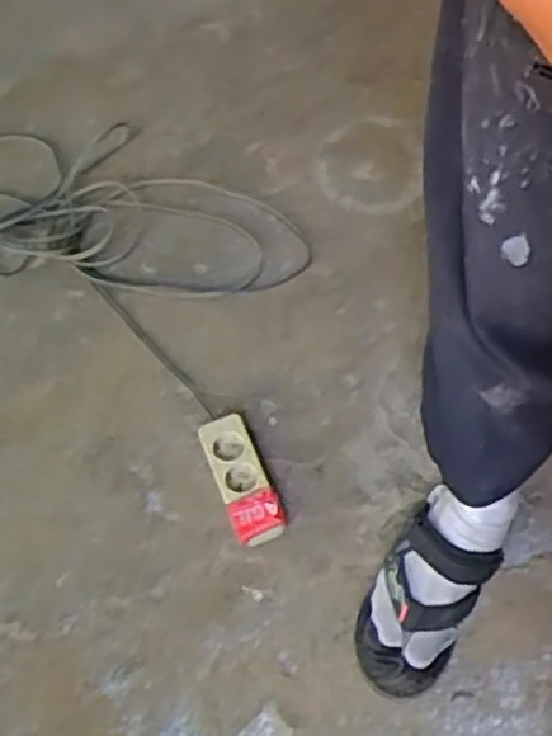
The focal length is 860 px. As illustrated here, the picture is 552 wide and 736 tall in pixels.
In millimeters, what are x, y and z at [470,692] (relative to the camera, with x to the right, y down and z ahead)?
(203, 338, 886)

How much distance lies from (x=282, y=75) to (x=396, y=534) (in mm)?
931

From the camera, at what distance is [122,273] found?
1278mm

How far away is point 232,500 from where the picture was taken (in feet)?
3.34

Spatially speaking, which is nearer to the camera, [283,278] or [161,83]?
[283,278]

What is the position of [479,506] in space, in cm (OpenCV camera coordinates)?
(21.5, 14.7, 89.5)

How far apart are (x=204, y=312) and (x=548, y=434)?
57.4 cm

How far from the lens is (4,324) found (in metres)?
1.20

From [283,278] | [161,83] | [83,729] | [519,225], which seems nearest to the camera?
[519,225]

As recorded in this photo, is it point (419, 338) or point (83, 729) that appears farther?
point (419, 338)

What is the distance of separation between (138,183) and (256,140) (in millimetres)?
215

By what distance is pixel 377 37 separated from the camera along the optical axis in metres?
1.57

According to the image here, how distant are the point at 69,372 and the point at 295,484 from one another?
0.35 m

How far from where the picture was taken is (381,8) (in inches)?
62.68

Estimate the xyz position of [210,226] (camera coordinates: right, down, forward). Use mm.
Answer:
(-100, -219, 1336)

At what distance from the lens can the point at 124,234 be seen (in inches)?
52.41

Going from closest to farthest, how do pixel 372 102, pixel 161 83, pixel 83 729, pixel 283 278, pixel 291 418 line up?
pixel 83 729
pixel 291 418
pixel 283 278
pixel 372 102
pixel 161 83

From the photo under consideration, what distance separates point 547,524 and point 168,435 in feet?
1.58

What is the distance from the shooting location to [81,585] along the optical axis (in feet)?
3.30

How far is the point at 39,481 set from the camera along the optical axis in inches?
42.38

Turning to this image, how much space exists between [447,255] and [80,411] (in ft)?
2.07

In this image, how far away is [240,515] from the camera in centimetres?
99.1
